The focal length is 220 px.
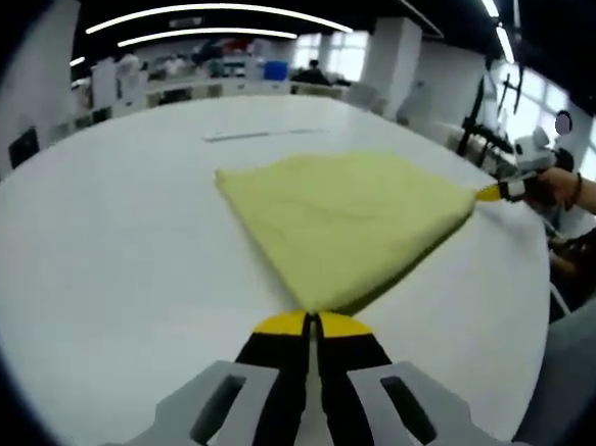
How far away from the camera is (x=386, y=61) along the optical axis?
3.191 m

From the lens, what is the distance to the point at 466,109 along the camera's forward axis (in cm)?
286.3

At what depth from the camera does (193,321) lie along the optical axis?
117mm

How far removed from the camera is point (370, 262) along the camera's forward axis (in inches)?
5.83

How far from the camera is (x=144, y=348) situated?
0.093m

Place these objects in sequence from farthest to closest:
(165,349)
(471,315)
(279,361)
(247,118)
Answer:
(247,118), (471,315), (165,349), (279,361)

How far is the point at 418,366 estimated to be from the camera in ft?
0.333

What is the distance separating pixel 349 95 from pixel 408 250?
8.341ft

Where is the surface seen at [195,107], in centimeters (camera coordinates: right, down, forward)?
(-35.8, -39.3, 61.3)

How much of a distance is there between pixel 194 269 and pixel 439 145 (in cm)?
80.3

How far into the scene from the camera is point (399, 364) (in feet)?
0.193

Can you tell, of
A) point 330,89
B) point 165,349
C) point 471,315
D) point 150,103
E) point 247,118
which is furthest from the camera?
point 330,89

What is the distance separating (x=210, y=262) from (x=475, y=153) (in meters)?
2.043

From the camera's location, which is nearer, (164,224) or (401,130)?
(164,224)

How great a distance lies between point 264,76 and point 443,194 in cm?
268.4

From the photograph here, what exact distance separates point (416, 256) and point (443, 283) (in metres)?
0.037

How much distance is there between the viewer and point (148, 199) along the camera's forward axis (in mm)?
206

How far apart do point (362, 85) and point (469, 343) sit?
8.847 feet

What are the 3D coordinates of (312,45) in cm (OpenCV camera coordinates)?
(32.0, -498.5, 458.7)

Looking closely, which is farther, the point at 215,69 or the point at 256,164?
the point at 215,69

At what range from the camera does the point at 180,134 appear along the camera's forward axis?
0.382 meters

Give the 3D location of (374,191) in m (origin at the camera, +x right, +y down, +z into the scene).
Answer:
(0.090, -0.037, 0.244)

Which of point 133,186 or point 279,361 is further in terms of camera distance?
point 133,186
